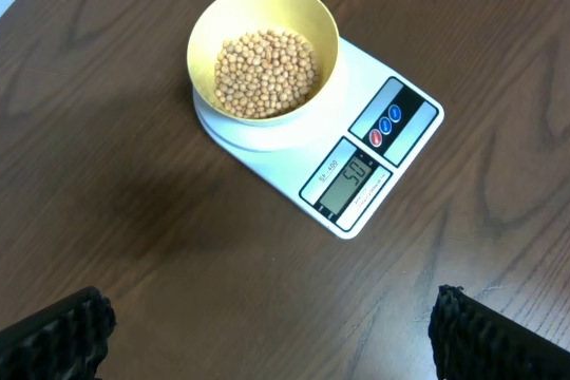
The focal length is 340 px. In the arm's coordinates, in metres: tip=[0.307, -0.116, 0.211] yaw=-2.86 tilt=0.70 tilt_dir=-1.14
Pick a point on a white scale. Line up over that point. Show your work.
White scale: pixel (333, 157)
Spot straight below the gripper: (302, 285)
Error right in the picture: about 0.029 m
Error up in the picture: about 0.110 m
Picture right, in the arm's axes = (cos(yaw), sin(yaw)) = (cos(-2.86), sin(-2.86)) = (-0.961, -0.278)
Picture up, in the arm's axes = (-sin(yaw), cos(yaw)) = (0.278, -0.961)
Move = error right * picture right + error up * picture up = 0.029 * (-0.961, -0.278) + 0.110 * (0.278, -0.961) = (0.003, -0.114) m
Target = tip + move = (0.307, -0.116) + (0.003, -0.114) = (0.310, -0.230) m
Distance to move = sqrt(0.003^2 + (-0.114)^2) = 0.114 m
Lined up to begin with (within 0.02 m)? 0.114 >= 0.02, so no
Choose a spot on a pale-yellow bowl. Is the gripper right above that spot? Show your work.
Pale-yellow bowl: pixel (232, 17)
Spot straight below the gripper: (302, 285)
Error right in the picture: about -0.054 m
Error up in the picture: about 0.222 m
Picture right, in the arm's axes = (cos(yaw), sin(yaw)) = (cos(-2.86), sin(-2.86)) = (-0.961, -0.278)
Picture up, in the arm's axes = (-sin(yaw), cos(yaw)) = (0.278, -0.961)
Move = error right * picture right + error up * picture up = -0.054 * (-0.961, -0.278) + 0.222 * (0.278, -0.961) = (0.114, -0.198) m
Target = tip + move = (0.307, -0.116) + (0.114, -0.198) = (0.421, -0.314) m
Distance to move = sqrt(0.114^2 + (-0.198)^2) = 0.228 m
Lined up (within 0.02 m)? 0.228 >= 0.02, so no
